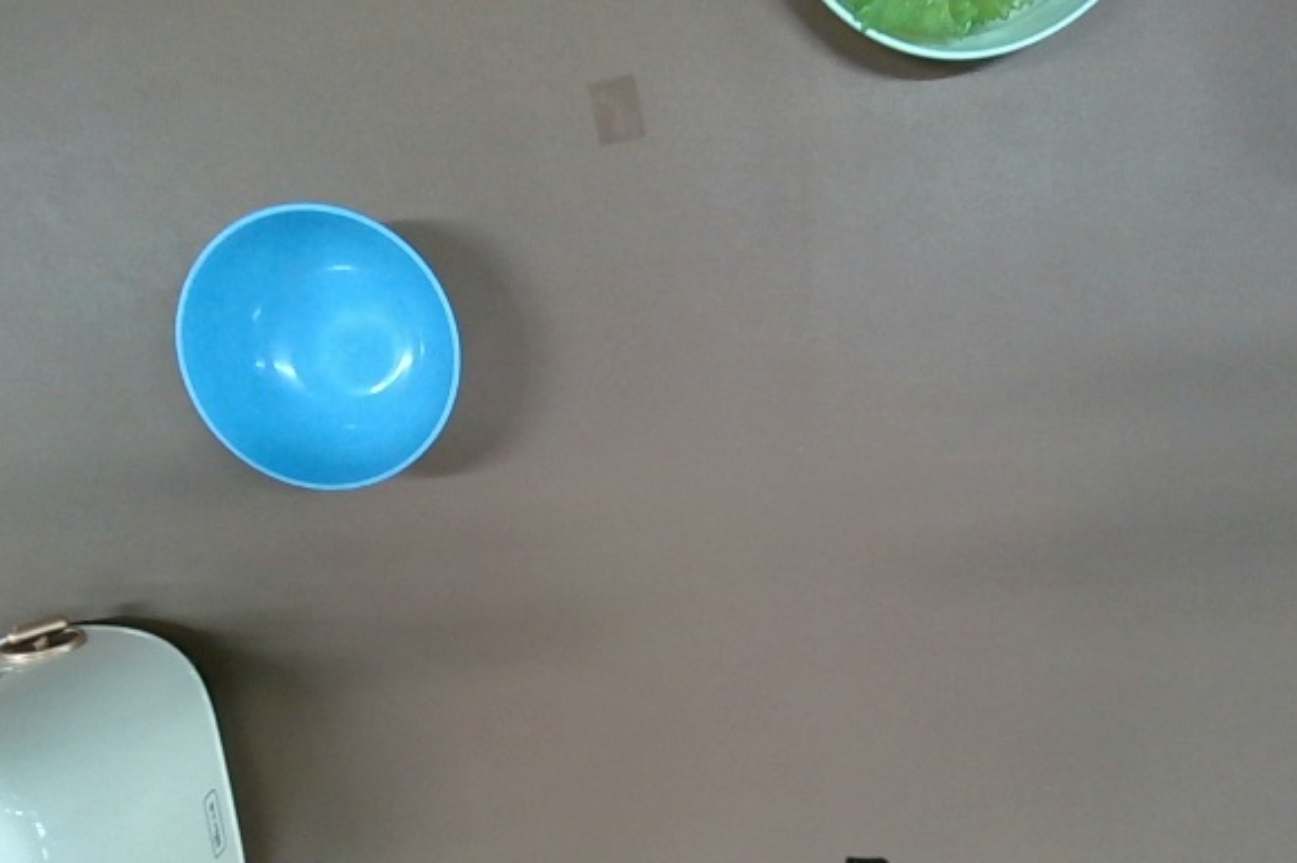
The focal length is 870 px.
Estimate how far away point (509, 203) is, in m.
0.45
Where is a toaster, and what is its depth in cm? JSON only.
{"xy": [82, 852], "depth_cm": 39.7}
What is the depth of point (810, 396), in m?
0.48
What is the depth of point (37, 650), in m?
0.45
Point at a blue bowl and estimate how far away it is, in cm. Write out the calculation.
Location: (315, 335)
Endpoints: (318, 205), (318, 488)
Size in the image = 488 - 205 = 283 px
Real size ≈ 13.4 cm
Depth = focal length * real size / size in the image = 870 * 13.4 / 283 = 41.2 cm
